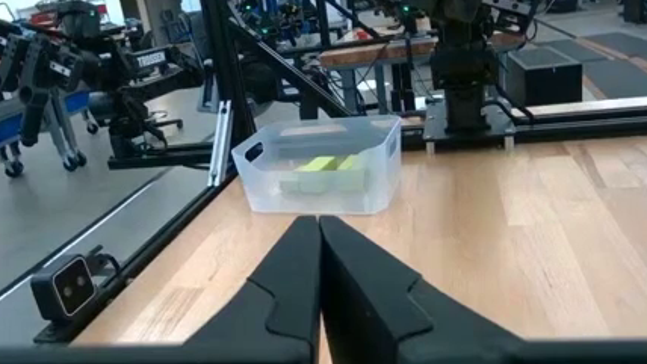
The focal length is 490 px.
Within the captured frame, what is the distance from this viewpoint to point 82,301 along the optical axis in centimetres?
44.6

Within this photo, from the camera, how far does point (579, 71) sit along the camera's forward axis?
2323 mm

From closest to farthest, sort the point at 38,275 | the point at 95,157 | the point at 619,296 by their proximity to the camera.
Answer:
the point at 619,296 → the point at 38,275 → the point at 95,157

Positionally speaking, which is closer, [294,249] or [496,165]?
[294,249]

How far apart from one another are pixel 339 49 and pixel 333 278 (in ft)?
6.723

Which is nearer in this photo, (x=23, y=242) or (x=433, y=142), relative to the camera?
(x=433, y=142)

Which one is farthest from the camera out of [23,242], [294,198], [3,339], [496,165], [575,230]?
[23,242]

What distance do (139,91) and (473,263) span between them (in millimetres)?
671

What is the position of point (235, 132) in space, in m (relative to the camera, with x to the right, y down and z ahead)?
(-0.150, -0.084, 0.798)

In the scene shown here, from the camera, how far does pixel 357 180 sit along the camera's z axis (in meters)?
0.552

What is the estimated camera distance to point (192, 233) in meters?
0.583

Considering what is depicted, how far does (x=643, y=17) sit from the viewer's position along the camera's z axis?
5.558 meters

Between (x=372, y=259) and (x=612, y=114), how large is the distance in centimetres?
76.5

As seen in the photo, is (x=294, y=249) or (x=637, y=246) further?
(x=637, y=246)

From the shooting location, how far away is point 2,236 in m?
2.807

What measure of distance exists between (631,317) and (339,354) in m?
0.351

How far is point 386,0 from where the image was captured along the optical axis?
58.6cm

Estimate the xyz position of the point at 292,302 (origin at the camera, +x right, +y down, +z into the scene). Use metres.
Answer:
(-0.004, 0.016, 0.066)

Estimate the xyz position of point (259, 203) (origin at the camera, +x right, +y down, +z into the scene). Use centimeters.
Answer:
(-8.2, 2.6, 60.7)

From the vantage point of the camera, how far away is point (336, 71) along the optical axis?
211.6 cm

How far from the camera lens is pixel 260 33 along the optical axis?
2.195 m

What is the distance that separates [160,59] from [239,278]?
643mm

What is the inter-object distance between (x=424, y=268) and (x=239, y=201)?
29.4 centimetres
